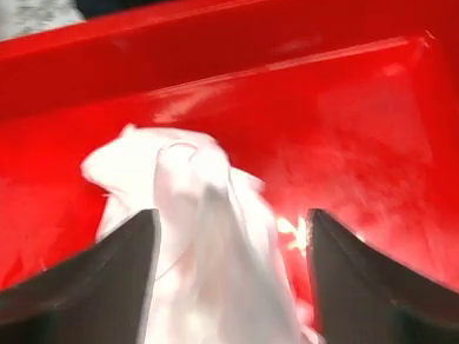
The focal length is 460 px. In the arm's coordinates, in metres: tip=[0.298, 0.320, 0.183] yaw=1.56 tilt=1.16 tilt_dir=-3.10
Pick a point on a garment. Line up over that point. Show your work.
Garment: pixel (177, 167)
Going straight down, the gripper lands at: (257, 250)
Gap right in the image ≈ -0.050 m
Gap up in the image ≈ 0.051 m
Image right, in the arm's axes = (cos(yaw), sin(yaw)) = (cos(1.56), sin(1.56)) = (0.011, 1.000)
Image up, in the arm's axes = (-sin(yaw), cos(yaw)) = (-1.000, 0.011)
Move = gap right × image right + gap up × image up = -0.050 × (0.011, 1.000) + 0.051 × (-1.000, 0.011) = (-0.052, -0.049) m
New position = tip + move = (0.298, 0.320) + (-0.052, -0.049) = (0.246, 0.271) m
Length of the move = √((-0.052)² + (-0.049)²) = 0.071 m
Lined up before the move (within 0.02 m)? 0.071 ≥ 0.02, so no
